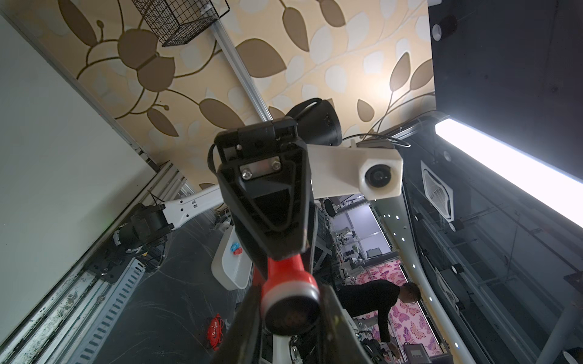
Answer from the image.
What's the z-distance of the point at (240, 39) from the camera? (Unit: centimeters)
55.7 centimeters
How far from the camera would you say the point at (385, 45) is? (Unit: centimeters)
57.9 centimeters
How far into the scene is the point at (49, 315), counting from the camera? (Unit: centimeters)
35.5 centimeters
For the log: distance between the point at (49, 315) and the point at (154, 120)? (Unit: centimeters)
52.1 centimeters
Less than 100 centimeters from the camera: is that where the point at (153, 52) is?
yes
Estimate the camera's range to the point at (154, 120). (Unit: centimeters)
67.5 centimeters
